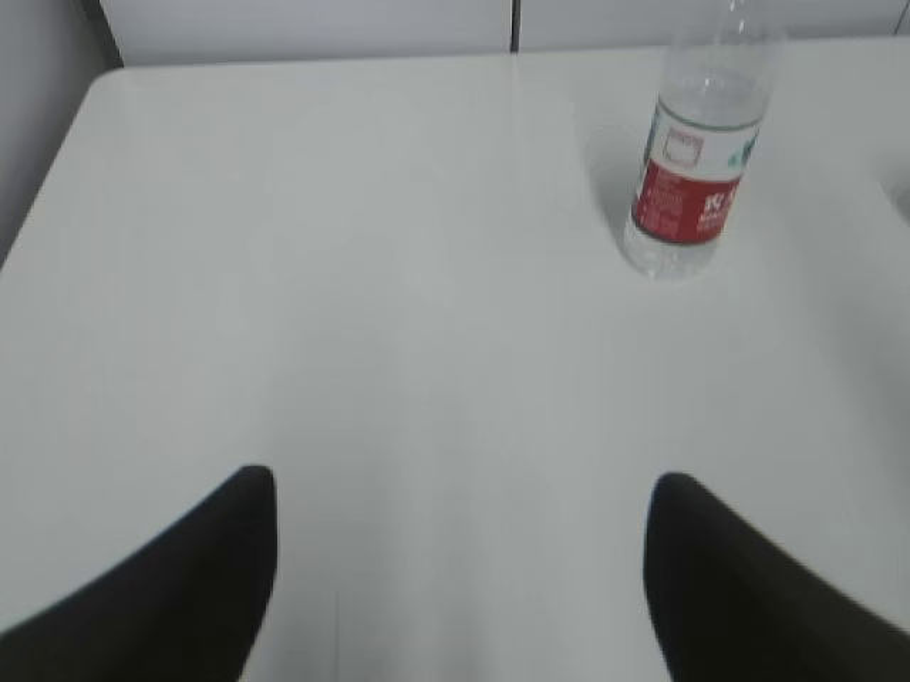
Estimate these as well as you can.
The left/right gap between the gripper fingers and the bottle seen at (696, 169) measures 14 centimeters to the right.
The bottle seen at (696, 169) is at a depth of 41 centimeters.
